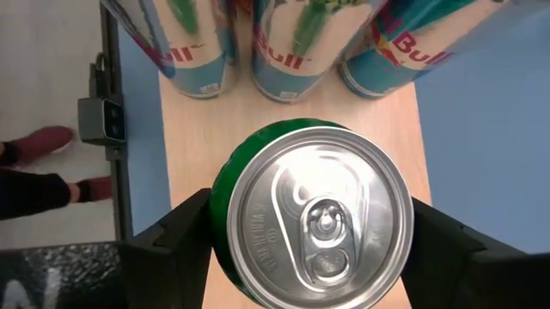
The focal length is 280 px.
Can you tell me which is farther away, point (129,66) or the tenth green can @ (311,214)?
(a) point (129,66) (b) the tenth green can @ (311,214)

a

Is point (60,55) less than 2000mm out from the lens?
(a) Yes (b) No

a

Need depth of point (236,204) from the camera.
(a) 74mm (b) 41mm

a

depth from camera for point (299,33)
(a) 213mm (b) 428mm (c) 106mm (d) 53mm

c

